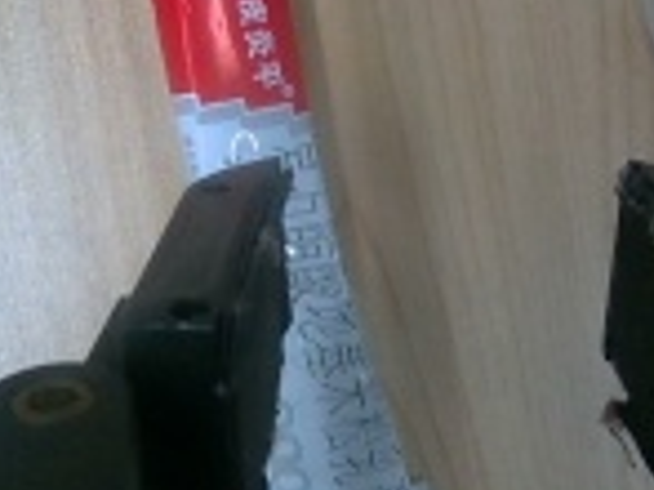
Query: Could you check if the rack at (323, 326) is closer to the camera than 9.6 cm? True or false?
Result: I can't answer that: there isn't a rack in the photo.
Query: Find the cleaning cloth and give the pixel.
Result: I don't see the cleaning cloth anywhere in the frame.
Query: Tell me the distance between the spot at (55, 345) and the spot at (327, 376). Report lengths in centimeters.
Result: 4.7 cm
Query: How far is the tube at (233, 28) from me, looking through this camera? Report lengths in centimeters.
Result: 14.1 cm
